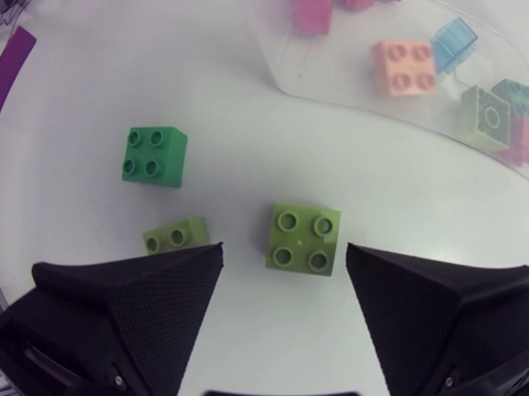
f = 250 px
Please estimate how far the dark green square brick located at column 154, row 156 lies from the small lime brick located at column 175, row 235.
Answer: Somewhere around 1.7 in.
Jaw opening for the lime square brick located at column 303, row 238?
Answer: Around 1.2 in across.
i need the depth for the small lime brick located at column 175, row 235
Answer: Approximately 4.6 in.
